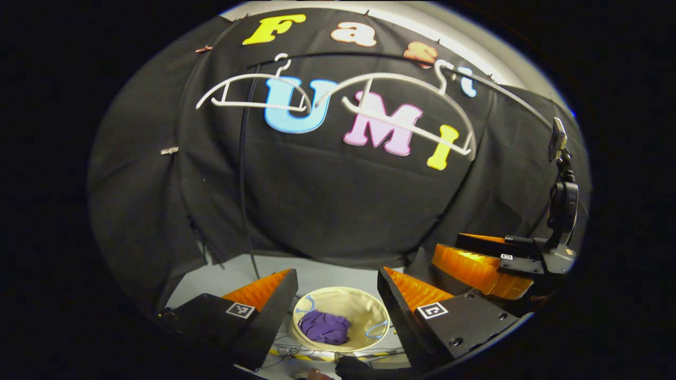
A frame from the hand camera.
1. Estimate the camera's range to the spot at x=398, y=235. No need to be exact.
Approximately 1.08 m.
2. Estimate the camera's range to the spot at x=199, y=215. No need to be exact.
Approximately 0.79 m.
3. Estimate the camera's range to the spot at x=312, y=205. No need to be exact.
Approximately 0.92 m.
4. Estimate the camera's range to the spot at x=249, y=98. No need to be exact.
Approximately 0.39 m.
